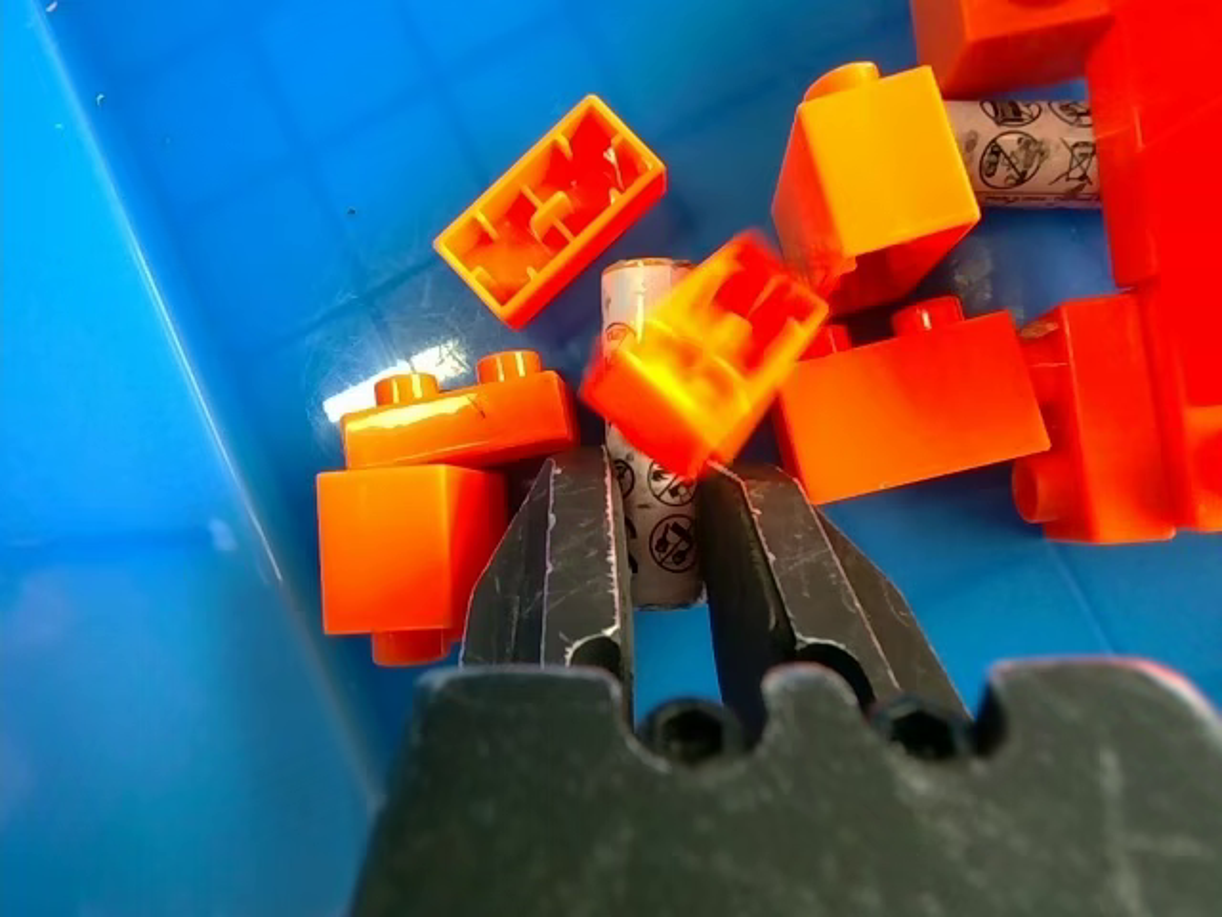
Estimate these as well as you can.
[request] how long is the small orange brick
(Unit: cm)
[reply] 2.8
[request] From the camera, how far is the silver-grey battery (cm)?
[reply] 10.7
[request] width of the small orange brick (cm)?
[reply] 1.6
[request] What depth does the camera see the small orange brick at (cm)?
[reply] 8.1
